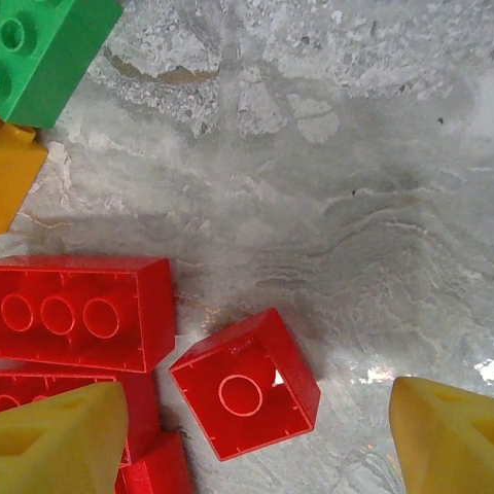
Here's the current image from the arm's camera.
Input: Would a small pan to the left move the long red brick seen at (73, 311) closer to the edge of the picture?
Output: no
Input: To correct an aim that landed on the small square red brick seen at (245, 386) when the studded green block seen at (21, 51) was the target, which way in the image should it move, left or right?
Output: left
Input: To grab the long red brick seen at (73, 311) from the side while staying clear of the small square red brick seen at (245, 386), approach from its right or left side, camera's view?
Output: left
